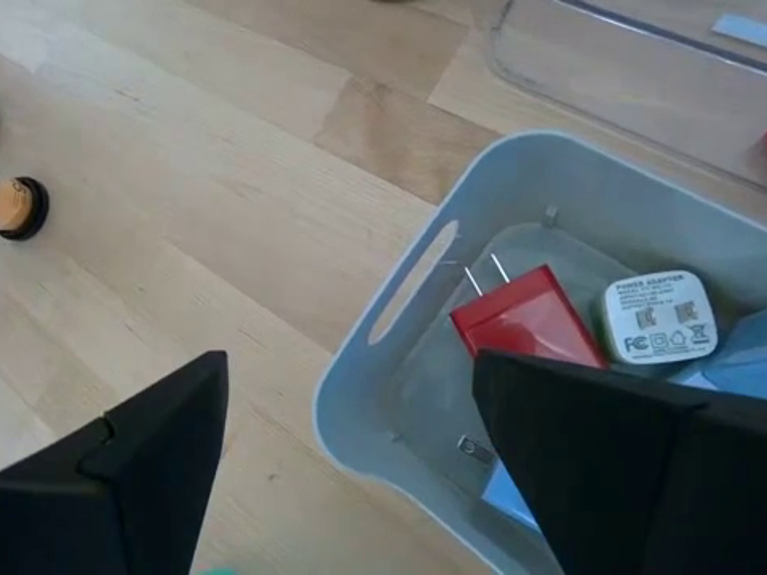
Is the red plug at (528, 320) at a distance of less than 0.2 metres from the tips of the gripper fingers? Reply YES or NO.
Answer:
YES.
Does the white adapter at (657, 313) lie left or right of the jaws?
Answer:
right
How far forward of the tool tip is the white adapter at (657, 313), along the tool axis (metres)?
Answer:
0.076
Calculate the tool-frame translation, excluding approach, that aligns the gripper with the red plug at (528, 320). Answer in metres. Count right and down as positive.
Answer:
0.079, 0.032
